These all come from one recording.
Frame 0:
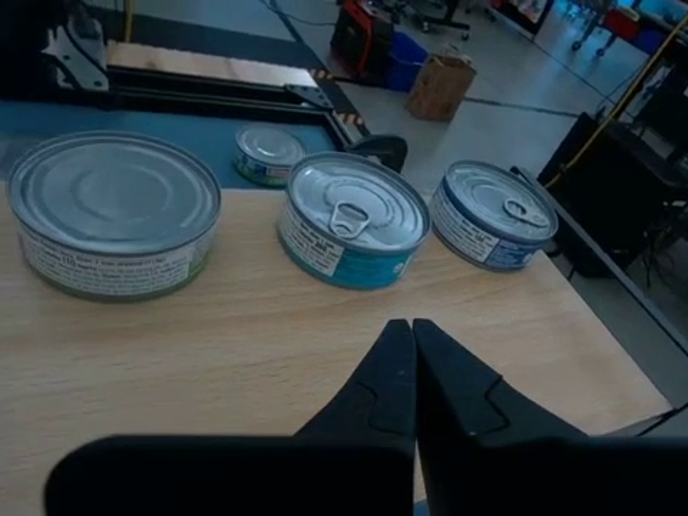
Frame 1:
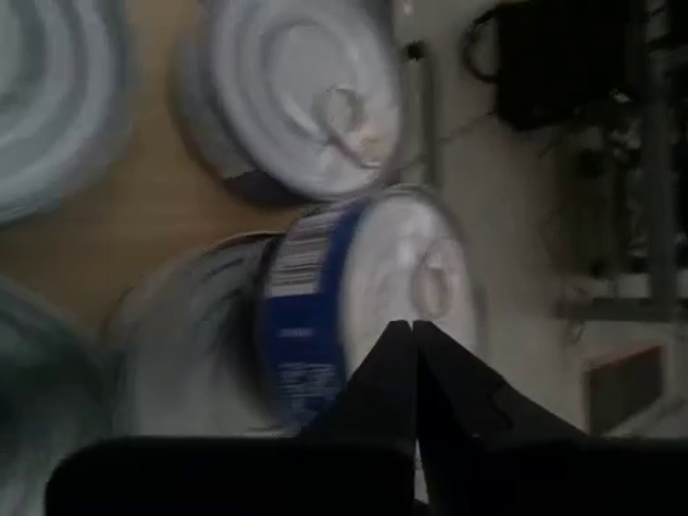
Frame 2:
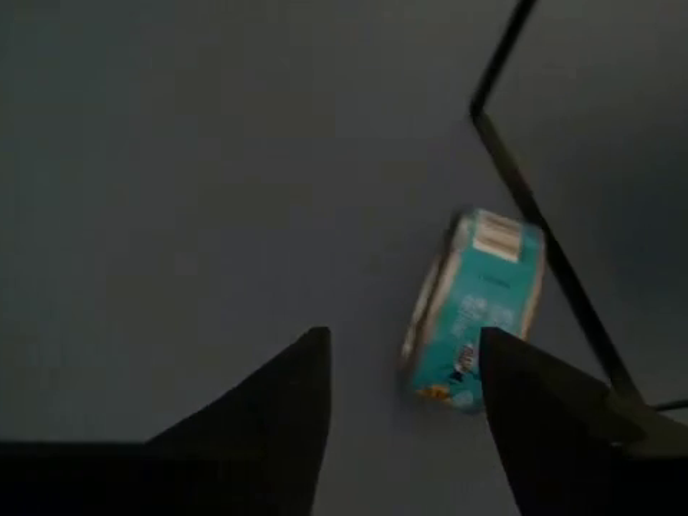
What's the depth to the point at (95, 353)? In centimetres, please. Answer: 22.5 cm
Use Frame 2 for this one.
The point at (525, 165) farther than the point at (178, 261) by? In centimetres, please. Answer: 3.7 cm
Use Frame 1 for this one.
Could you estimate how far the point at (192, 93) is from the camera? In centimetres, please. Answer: 15.2 cm
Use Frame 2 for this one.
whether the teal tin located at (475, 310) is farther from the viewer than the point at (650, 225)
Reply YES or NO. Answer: NO
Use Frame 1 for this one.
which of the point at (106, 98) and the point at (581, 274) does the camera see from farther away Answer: the point at (581, 274)
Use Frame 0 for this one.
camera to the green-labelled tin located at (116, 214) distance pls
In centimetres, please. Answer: 20.2 cm
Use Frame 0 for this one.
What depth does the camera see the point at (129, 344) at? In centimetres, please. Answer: 19.6 cm
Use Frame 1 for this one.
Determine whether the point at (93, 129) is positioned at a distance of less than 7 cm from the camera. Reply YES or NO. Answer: NO
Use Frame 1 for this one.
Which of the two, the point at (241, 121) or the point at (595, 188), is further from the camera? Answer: the point at (595, 188)
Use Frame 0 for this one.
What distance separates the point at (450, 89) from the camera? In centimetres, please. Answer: 274.7 cm
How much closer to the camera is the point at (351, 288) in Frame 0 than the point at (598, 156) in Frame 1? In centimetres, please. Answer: 216.2 cm
